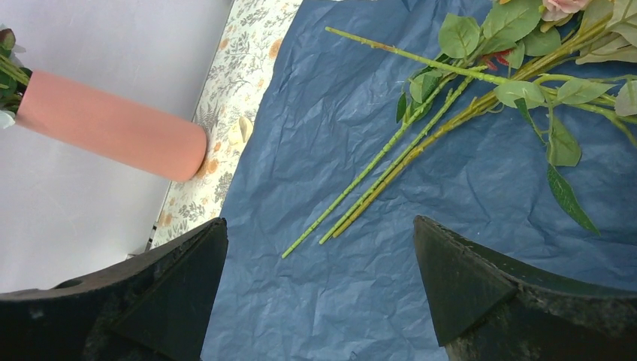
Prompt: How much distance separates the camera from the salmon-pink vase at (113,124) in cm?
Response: 52.5 cm

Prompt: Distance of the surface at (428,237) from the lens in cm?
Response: 12.9 cm

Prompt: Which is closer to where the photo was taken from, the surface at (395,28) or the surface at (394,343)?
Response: the surface at (394,343)

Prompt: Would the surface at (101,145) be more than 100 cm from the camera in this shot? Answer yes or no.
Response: no

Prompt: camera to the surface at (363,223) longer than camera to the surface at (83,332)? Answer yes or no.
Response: yes

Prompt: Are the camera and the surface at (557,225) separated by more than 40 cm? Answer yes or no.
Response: no

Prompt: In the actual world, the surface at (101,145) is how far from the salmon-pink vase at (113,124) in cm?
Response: 4.0 cm

